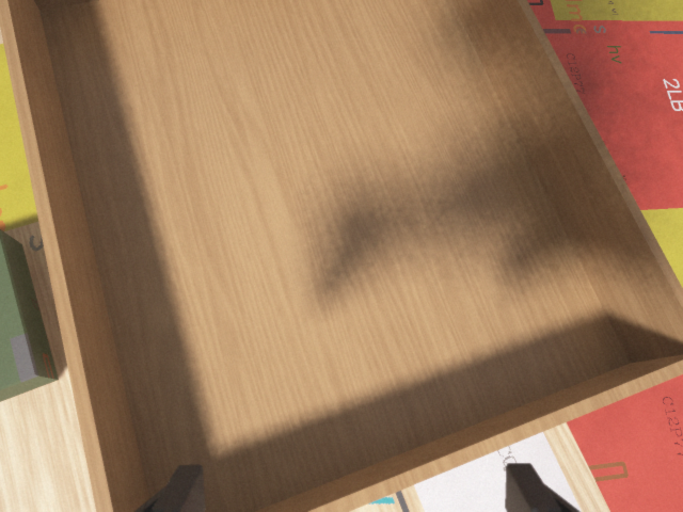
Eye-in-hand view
### depth of the bin at 326,241
0.256 m

### Depth reading at the spot at pixel 636,315?
0.241 m

### Which is closer to the camera if you compare the spot at pixel 465,408 and the spot at pixel 366,22?
the spot at pixel 465,408

